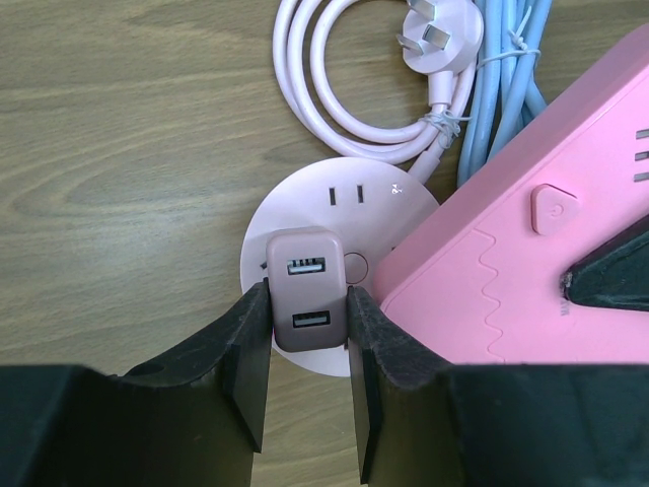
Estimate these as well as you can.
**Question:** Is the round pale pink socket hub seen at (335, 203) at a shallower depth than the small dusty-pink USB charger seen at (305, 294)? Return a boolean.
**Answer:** False

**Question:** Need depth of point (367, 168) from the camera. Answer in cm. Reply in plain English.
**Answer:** Point (367, 168) sits 18.7 cm from the camera.

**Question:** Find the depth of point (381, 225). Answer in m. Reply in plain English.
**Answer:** From the viewpoint of this photo, point (381, 225) is 0.193 m away.

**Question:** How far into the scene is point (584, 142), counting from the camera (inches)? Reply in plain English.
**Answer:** The distance between the lens and point (584, 142) is 4.5 in.

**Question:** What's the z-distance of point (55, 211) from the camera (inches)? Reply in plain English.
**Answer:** The depth of point (55, 211) is 7.3 in.

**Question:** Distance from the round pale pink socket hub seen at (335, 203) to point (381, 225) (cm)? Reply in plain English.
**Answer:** The distance separating point (381, 225) and the round pale pink socket hub seen at (335, 203) is roughly 2.5 cm.

